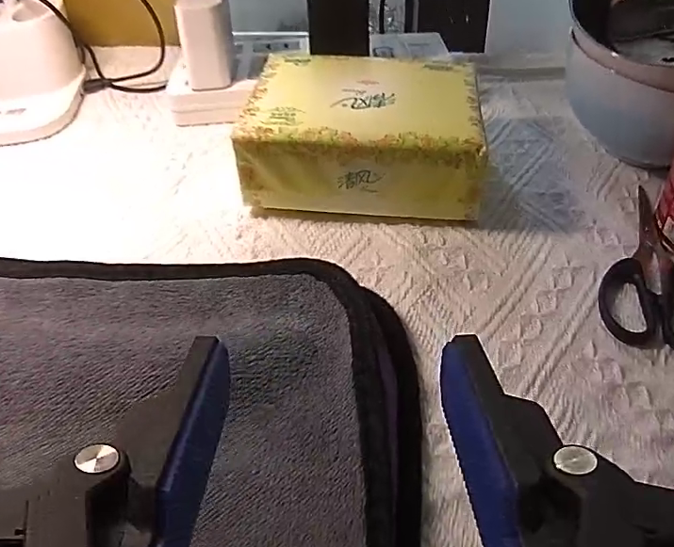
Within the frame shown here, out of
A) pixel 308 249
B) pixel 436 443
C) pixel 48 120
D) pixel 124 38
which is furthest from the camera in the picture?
pixel 124 38

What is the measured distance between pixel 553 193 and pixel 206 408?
0.844 feet

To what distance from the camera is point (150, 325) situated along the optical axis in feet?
0.777

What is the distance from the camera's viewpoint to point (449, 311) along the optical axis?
253 mm

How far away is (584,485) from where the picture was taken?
2.90 inches

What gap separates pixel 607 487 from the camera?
0.073 m

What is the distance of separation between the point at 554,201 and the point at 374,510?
199 millimetres

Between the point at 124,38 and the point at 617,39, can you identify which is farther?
the point at 124,38

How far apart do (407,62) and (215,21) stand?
4.61 inches

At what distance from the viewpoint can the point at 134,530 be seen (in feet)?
0.238

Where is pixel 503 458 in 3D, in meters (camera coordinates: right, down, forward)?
(0.025, 0.028, 0.082)

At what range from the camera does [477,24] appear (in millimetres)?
481

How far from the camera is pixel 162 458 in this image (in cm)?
8.4

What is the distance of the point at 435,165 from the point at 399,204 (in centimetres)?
3.0

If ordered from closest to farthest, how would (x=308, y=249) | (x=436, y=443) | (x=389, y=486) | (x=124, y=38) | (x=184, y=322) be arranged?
(x=389, y=486) < (x=436, y=443) < (x=184, y=322) < (x=308, y=249) < (x=124, y=38)

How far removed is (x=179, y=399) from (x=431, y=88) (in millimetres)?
236

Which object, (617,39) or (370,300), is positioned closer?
(370,300)

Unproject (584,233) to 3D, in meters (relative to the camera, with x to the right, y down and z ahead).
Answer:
(0.129, -0.018, 0.283)

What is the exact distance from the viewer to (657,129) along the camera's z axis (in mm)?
273

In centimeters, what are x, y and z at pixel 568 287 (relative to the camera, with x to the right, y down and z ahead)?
(10.9, 0.9, 25.9)

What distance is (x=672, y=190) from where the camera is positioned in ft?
0.845

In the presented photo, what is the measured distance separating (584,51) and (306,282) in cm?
19.7

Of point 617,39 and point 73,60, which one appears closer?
point 617,39
